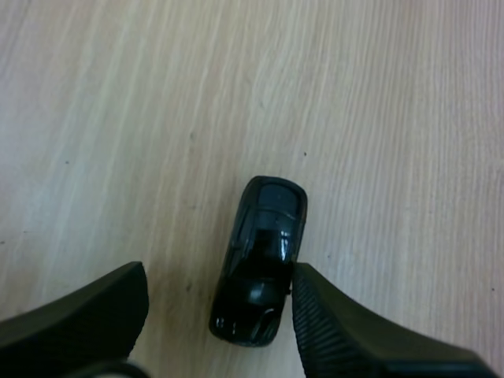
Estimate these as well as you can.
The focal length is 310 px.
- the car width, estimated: 26 millimetres
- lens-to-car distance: 114 millimetres
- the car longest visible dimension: 65 millimetres
